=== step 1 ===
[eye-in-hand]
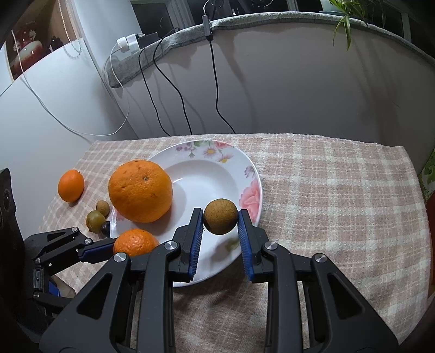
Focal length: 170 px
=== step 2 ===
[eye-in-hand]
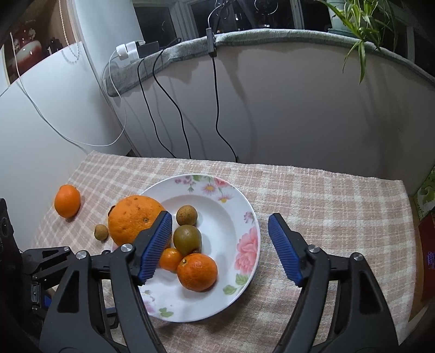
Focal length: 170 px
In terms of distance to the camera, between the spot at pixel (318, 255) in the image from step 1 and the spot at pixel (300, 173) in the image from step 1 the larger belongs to the spot at pixel (300, 173) in the image from step 1.
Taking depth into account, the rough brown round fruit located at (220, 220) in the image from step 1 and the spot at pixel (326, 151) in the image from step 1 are 17.8 cm apart.
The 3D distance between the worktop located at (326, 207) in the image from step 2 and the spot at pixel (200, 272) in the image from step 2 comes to 16.7 cm.
